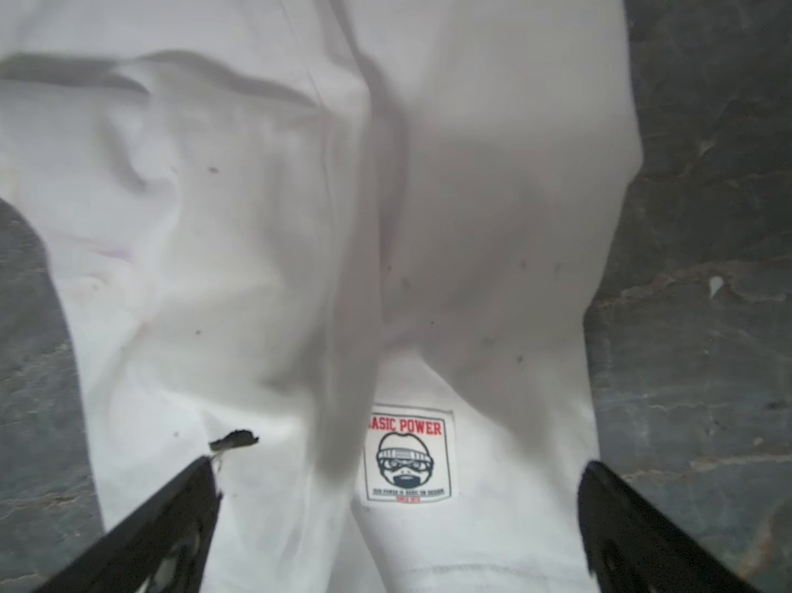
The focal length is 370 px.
how far till the fingertips are even with the small sewn label at (x=409, y=440)
(1) 67 millimeters
(2) 29 millimeters
(3) 44 millimeters
3
Give me the side offset to the small sewn label at (x=409, y=440), measured from the fingertips. Roughly is fine.
4 millimeters to the right.
